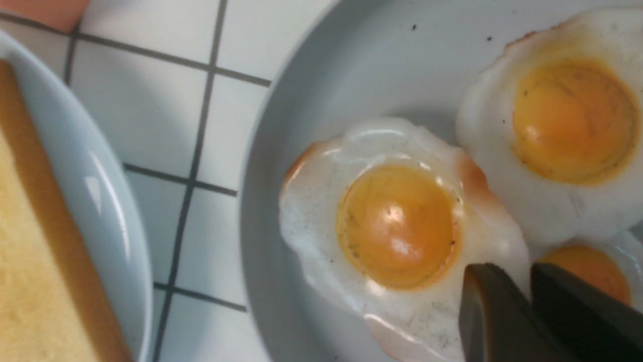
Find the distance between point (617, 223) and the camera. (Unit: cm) 15 cm
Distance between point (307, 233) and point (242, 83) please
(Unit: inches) 2 in
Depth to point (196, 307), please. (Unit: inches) 7 in
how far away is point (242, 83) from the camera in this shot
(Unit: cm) 15 cm
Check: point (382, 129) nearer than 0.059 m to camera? no
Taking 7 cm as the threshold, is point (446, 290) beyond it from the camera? yes
